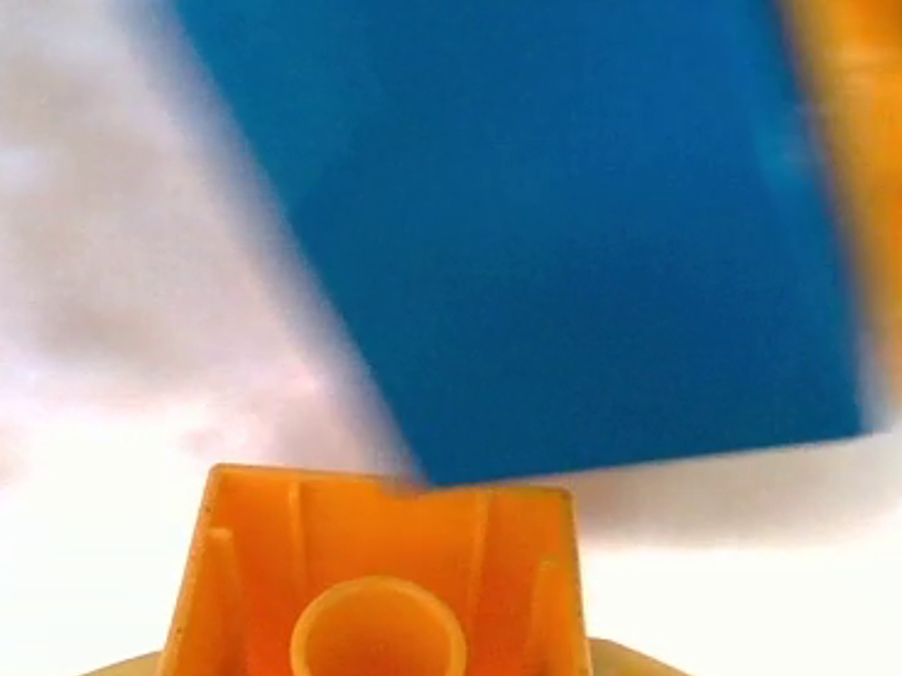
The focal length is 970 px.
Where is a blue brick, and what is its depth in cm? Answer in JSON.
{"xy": [491, 42], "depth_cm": 4.9}
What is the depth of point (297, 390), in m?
0.114
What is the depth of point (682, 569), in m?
0.107
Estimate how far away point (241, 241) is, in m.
0.104
